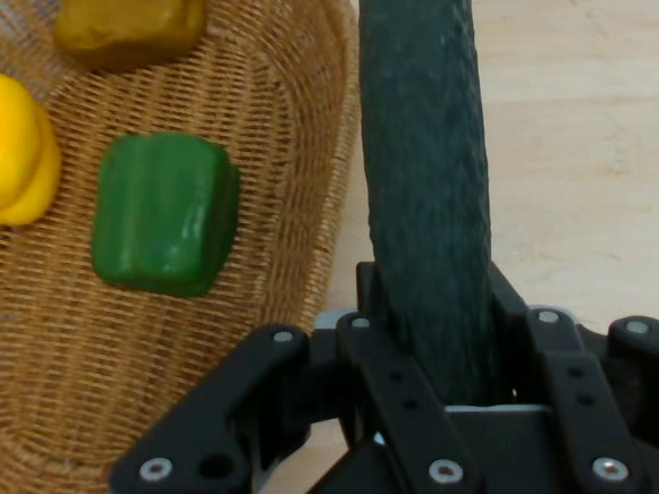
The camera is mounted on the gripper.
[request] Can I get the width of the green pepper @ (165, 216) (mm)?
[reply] 74 millimetres
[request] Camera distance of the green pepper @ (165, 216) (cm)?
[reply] 32.6 centimetres
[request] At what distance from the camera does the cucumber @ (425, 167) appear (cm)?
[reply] 15.2 centimetres
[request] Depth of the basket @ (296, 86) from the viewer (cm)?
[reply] 40.3 centimetres
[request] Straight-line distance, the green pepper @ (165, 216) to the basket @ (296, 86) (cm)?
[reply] 12.5 centimetres
